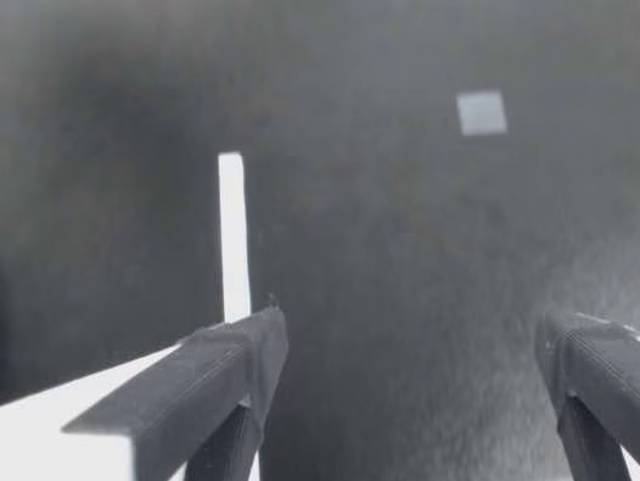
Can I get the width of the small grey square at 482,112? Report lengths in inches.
It measures about 0.7 inches.
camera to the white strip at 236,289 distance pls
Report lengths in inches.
Somewhere near 11.6 inches.
